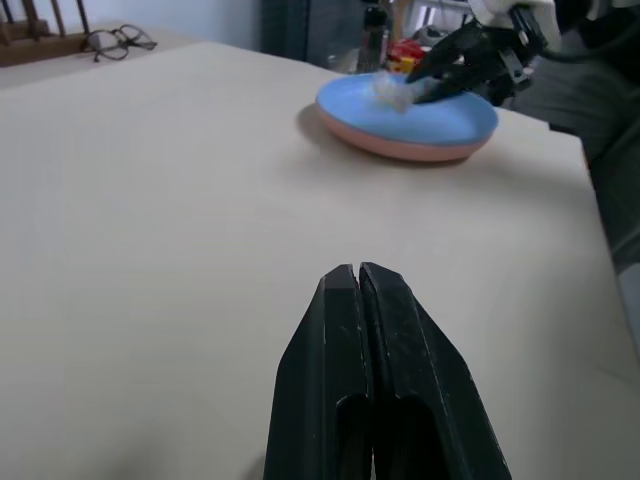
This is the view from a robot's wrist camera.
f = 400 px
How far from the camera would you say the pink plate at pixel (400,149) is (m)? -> approx. 0.354m
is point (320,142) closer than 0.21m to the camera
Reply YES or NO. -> NO
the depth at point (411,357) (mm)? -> approx. 63mm
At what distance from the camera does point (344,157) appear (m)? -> approx. 0.367m
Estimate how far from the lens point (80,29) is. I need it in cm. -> approx. 64.6cm
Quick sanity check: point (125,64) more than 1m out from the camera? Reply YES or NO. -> NO
